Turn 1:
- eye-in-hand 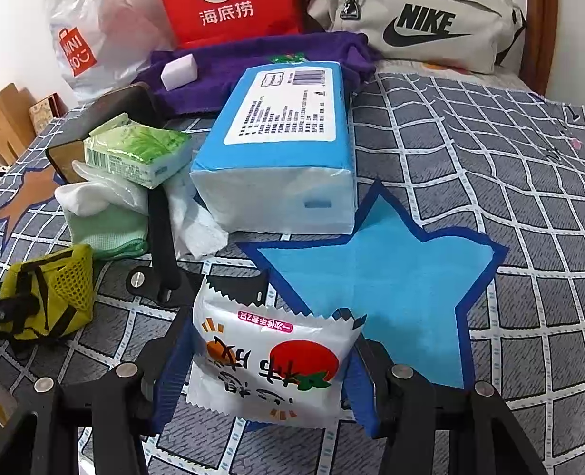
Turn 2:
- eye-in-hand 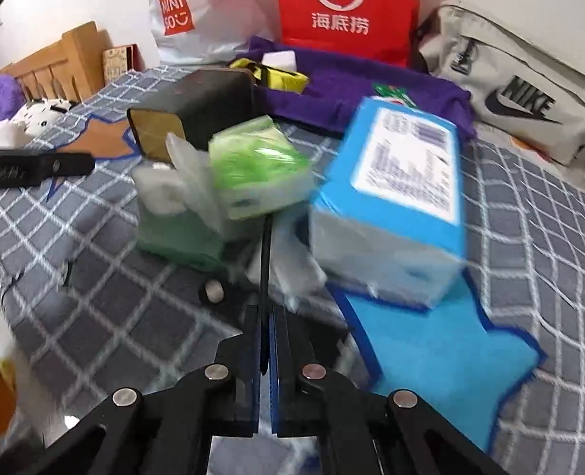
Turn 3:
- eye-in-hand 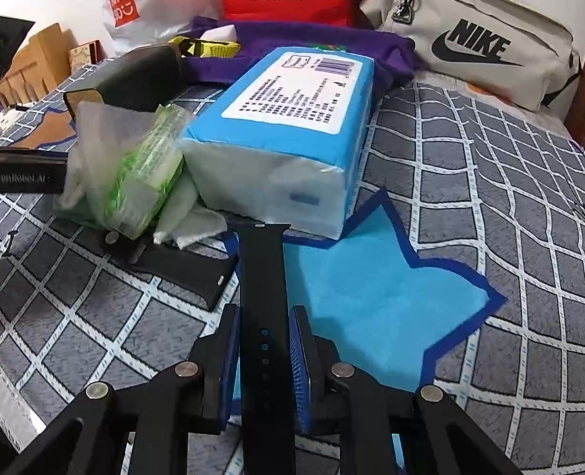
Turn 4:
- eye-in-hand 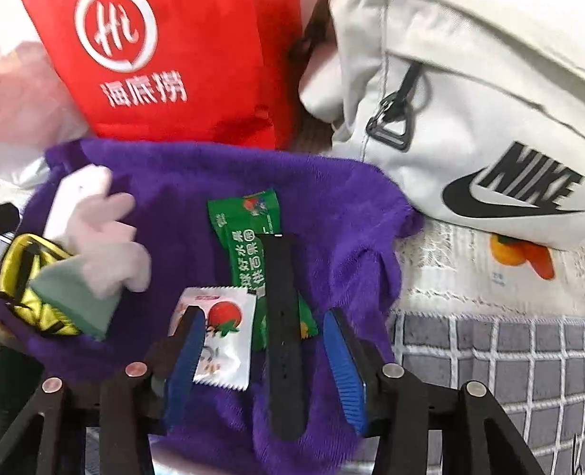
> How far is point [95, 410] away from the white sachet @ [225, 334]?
roughly 10.8cm
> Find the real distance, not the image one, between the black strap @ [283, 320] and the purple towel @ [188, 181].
roughly 15.4cm
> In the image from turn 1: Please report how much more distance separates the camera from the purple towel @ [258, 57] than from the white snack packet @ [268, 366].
roughly 31.5cm
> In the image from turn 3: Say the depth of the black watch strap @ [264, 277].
roughly 12.9cm
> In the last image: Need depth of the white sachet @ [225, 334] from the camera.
roughly 16.3cm
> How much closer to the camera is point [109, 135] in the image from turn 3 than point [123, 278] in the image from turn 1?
2.8cm
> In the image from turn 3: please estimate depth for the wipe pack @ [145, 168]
roughly 13.8cm
